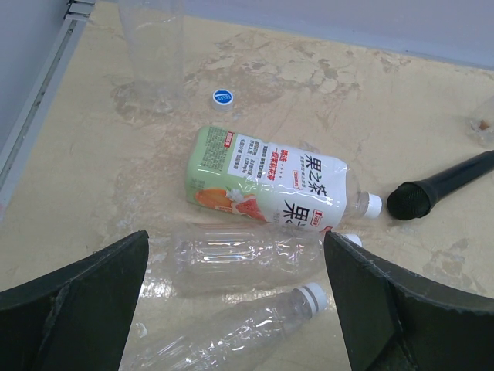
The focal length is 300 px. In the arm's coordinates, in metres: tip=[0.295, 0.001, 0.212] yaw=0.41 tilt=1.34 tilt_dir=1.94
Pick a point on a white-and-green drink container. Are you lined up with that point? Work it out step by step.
White-and-green drink container: at (266, 178)
Spot straight below the gripper: (214, 297)
Offset right in the image ≈ 0.044 m
Offset up in the image ≈ 0.106 m
Image right, in the arm's axes = (cos(yaw), sin(yaw)) = (cos(0.41), sin(0.41)) = (0.917, 0.399)
Image up, in the arm's axes = (-sin(yaw), cos(yaw)) = (-0.399, 0.917)
Move = offset right · image right + offset up · image up = 0.044 · (0.917, 0.399) + 0.106 · (-0.399, 0.917) = (-0.002, 0.115) m
New position = tip + move = (0.295, 0.001) + (-0.002, 0.115) = (0.293, 0.116) m
Length of the move = √((-0.002)² + 0.115²) = 0.115 m
Lined up (within 0.02 m)? 0.115 ≥ 0.02, so no
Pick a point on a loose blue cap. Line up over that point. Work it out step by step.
Loose blue cap: at (222, 96)
Spot straight below the gripper: (214, 297)
Offset right in the image ≈ -0.004 m
Offset up in the image ≈ 0.270 m
Image right, in the arm's axes = (cos(yaw), sin(yaw)) = (cos(0.41), sin(0.41)) = (0.917, 0.399)
Image up, in the arm's axes = (-sin(yaw), cos(yaw)) = (-0.399, 0.917)
Move = offset right · image right + offset up · image up = -0.004 · (0.917, 0.399) + 0.270 · (-0.399, 0.917) = (-0.111, 0.246) m
New position = tip + move = (0.295, 0.001) + (-0.111, 0.246) = (0.184, 0.247) m
Length of the move = √((-0.111)² + 0.246²) = 0.270 m
Lined up before the move (within 0.02 m)? 0.270 ≥ 0.02, so no
